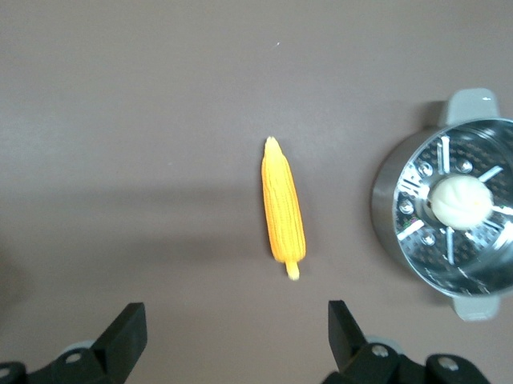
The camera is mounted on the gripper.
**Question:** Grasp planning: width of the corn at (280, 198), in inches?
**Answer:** ~1.8 in

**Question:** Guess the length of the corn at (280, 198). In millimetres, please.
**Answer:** ~206 mm

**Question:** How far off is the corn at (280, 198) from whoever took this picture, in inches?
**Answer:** ~16.7 in

